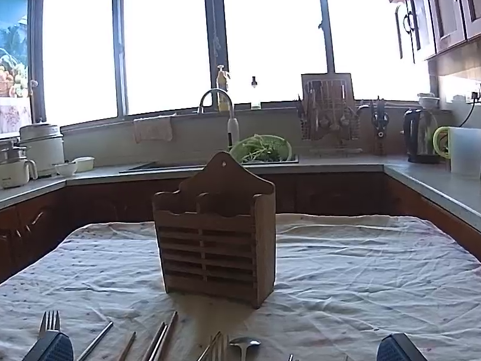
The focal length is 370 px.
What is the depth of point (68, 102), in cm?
231.3
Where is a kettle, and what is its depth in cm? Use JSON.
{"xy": [420, 136], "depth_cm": 132.3}
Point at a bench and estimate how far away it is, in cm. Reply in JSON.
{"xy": [423, 296], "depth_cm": 41.7}
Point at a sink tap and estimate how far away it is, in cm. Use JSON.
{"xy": [233, 131], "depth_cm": 184.1}
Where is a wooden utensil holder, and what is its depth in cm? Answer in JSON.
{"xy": [214, 233], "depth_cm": 44.7}
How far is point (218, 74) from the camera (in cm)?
189.1
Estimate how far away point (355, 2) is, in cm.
180.6
